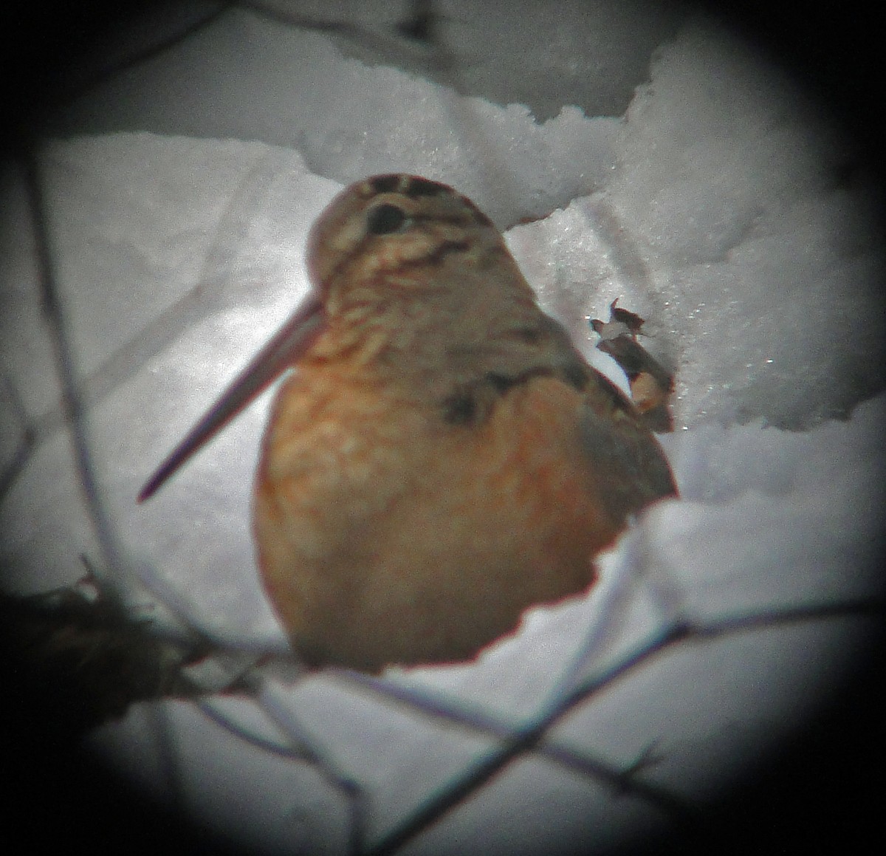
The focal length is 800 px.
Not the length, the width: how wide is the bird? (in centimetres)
roughly 11.7 centimetres
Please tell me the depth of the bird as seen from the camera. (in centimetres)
roughly 18.9 centimetres
